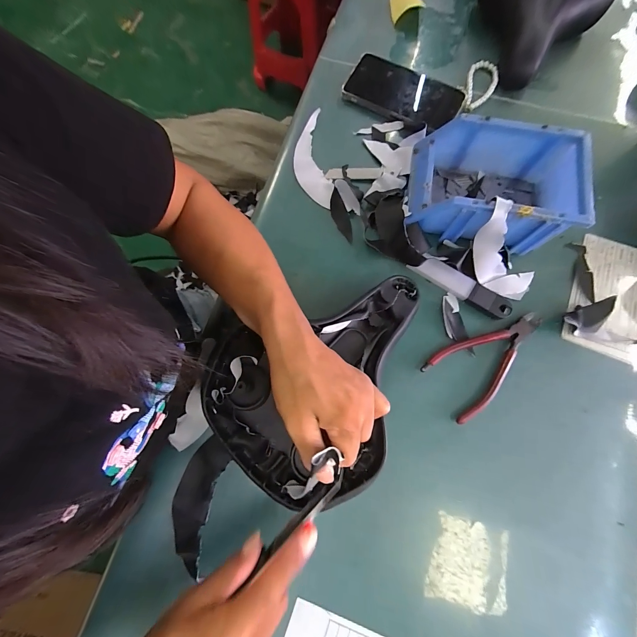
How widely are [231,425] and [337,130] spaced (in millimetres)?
415

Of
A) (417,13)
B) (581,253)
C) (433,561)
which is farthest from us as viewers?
(417,13)

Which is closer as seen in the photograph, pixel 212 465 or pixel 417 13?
pixel 212 465

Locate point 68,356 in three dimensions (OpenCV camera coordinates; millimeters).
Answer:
(-126, 19, 148)

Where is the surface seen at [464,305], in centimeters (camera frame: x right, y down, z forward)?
(17.5, -1.6, 35.3)

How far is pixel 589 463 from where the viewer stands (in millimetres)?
308

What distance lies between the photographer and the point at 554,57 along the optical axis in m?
0.50

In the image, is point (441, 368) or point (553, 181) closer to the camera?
point (441, 368)

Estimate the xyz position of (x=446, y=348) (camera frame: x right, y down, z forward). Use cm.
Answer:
(14.5, 3.4, 33.3)

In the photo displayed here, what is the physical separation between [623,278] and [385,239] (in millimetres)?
296

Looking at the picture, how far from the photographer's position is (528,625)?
0.28 m

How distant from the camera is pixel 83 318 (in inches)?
5.77

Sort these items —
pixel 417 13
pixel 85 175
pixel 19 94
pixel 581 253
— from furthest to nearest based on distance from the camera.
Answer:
pixel 417 13 > pixel 581 253 > pixel 85 175 > pixel 19 94

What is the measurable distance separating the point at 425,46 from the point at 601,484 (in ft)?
2.16

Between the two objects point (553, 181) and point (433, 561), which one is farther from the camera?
point (553, 181)

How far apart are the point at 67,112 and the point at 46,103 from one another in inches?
0.43

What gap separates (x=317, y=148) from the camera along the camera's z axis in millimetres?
412

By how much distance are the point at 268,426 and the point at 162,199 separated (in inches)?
8.97

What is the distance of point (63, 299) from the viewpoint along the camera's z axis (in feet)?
0.45

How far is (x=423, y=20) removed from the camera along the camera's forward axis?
493 mm

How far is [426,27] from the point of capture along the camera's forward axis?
0.49m

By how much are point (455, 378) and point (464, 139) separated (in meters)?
0.29

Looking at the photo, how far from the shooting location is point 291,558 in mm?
203
